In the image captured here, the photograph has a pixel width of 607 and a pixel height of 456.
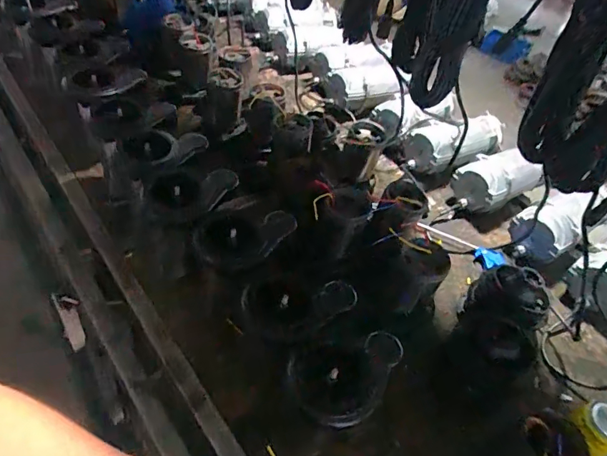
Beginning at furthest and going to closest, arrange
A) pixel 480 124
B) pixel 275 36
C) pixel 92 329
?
pixel 275 36, pixel 480 124, pixel 92 329

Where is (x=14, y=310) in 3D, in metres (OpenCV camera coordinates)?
(-0.653, 0.187, 1.021)

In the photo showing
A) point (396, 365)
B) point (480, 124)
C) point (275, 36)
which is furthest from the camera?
point (275, 36)

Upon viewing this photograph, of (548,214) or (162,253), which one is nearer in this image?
(162,253)

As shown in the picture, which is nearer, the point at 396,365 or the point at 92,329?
the point at 396,365

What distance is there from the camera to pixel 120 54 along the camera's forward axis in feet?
3.870

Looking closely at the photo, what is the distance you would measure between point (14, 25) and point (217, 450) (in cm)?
117.1

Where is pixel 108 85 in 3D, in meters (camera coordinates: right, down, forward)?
(-0.440, -0.322, 1.029)

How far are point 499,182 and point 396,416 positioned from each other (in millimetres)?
653

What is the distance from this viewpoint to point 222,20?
1.734 m

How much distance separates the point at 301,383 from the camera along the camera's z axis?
78.2 centimetres

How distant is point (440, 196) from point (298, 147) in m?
0.437

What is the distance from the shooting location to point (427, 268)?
0.796 m

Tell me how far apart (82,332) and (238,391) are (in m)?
0.455

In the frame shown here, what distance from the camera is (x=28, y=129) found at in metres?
0.992

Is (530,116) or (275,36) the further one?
(275,36)

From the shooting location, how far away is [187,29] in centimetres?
129.6

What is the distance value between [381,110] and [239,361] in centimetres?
82.0

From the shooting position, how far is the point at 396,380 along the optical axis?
781 millimetres

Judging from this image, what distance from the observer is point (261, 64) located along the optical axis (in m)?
1.551

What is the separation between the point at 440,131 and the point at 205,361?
83.3 centimetres

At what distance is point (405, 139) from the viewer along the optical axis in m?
1.252

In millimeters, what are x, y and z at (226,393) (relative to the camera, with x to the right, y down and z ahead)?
(-131, 282, 771)
